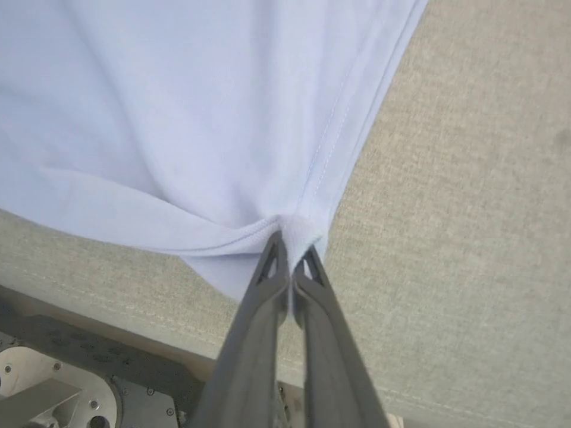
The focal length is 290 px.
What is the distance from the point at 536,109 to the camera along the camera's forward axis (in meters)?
0.152

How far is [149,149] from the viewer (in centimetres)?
14.1

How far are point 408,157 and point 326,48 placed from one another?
0.069 meters

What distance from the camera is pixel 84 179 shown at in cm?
14.3

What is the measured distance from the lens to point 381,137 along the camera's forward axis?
0.148 meters

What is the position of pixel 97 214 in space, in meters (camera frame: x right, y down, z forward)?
(-0.094, 0.000, 0.143)

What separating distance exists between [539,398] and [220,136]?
8.14 inches

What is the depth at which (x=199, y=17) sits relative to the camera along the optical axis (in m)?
0.150

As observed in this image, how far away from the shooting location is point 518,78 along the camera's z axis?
0.153 metres

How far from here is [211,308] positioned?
15.5 cm

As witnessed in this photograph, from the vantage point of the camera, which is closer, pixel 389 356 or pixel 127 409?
pixel 389 356

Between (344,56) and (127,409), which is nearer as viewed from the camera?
(344,56)

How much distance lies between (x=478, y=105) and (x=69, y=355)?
1.888 ft

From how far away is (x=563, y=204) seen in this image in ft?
0.489

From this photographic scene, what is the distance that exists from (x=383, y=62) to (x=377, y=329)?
0.134m

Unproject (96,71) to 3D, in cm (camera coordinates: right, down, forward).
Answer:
(-9.8, -7.4, 14.7)

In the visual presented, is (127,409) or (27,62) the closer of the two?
(27,62)

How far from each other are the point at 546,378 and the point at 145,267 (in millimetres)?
213

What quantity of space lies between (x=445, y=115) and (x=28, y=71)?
0.220m

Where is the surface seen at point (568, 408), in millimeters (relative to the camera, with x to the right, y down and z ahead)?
(143, 98, 142)

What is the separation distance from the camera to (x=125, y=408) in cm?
39.5
